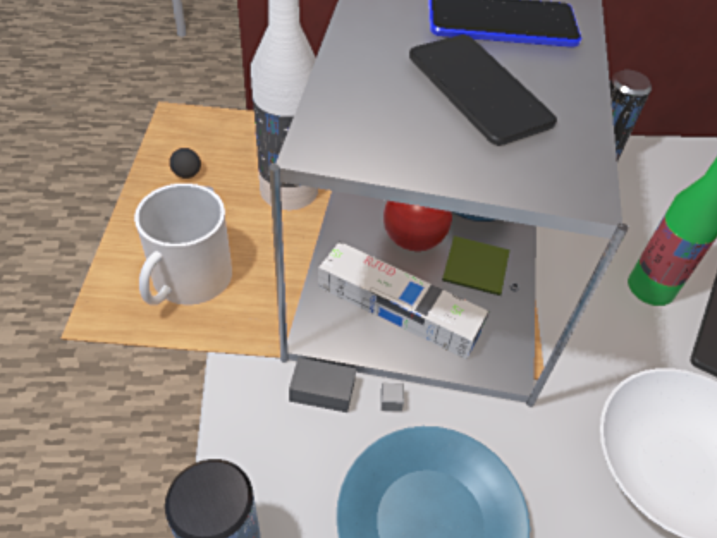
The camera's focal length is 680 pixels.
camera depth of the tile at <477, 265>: 0.814 metres.
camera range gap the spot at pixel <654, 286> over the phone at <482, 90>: 0.205 metres.
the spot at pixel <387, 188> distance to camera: 0.521 metres.
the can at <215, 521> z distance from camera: 0.510 metres.
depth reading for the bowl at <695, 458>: 0.690 metres.
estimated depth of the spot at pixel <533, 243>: 0.849 metres.
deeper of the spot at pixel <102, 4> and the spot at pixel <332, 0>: The spot at pixel <102, 4>.
